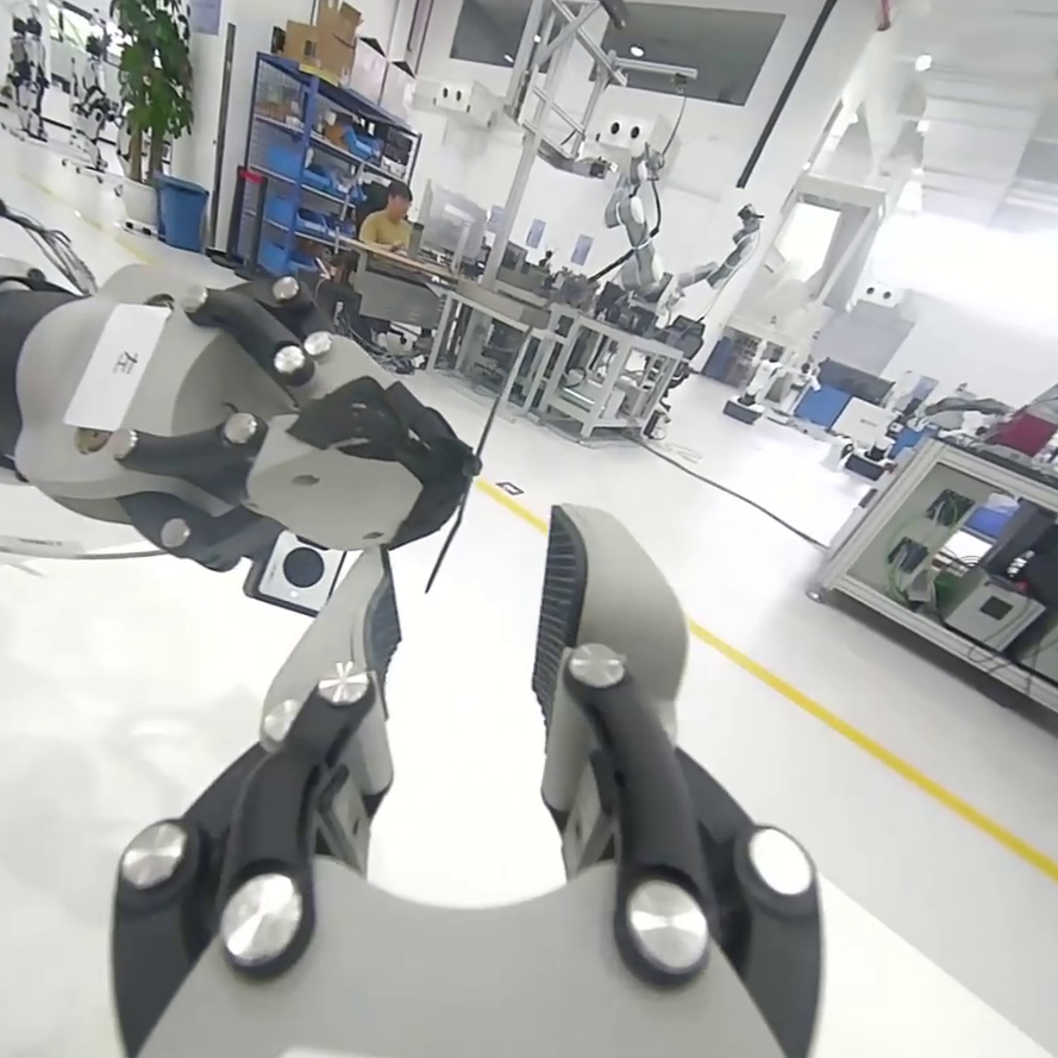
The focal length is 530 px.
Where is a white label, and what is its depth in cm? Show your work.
Location: (119, 362)
Endpoints: (89, 429), (144, 306)
Span in pixels = sqrt((144 - 89)^2 + (429 - 306)^2) = 135 px
Real span ≈ 3.9 cm
Depth = focal length * real span / span in pixels = 530 * 3.9 / 135 = 15.3 cm
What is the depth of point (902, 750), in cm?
187.9
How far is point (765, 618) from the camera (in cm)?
241.6
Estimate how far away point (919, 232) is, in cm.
493.4
